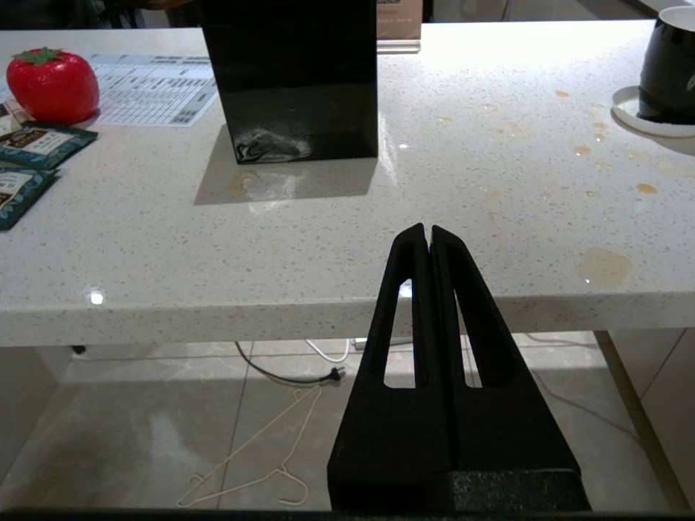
Relative to the camera, the point at [56, 53] sits at a depth of 0.50 meters.
Relative to the camera, the point at [484, 137] sits at a depth of 0.47 meters.
Relative to the camera, the point at [46, 331] sits at a depth of 0.35 meters.
Relative to the camera, the point at [616, 235] sits at a depth of 0.35 meters.
Relative to the camera, the point at [342, 265] sits at a depth of 0.34 meters.
Relative to the camera, the point at [465, 142] sits at a depth of 0.47 meters.
